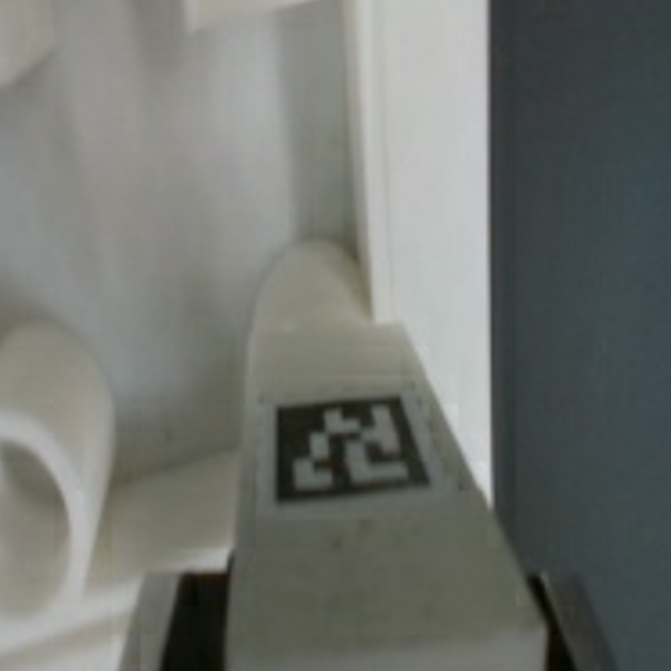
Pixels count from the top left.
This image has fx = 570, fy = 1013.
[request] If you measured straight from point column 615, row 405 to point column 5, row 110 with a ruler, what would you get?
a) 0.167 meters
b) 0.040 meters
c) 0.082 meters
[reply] a
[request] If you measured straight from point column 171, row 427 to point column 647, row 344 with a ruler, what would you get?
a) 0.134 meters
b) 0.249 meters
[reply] a
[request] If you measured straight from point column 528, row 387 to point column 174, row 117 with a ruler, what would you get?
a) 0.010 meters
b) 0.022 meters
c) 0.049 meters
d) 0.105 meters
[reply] d
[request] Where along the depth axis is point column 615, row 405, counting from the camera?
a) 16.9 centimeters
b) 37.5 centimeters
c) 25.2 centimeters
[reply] a
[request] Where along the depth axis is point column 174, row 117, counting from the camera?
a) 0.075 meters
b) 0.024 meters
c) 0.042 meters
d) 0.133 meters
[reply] d
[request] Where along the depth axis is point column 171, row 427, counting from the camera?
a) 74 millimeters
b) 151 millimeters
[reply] b
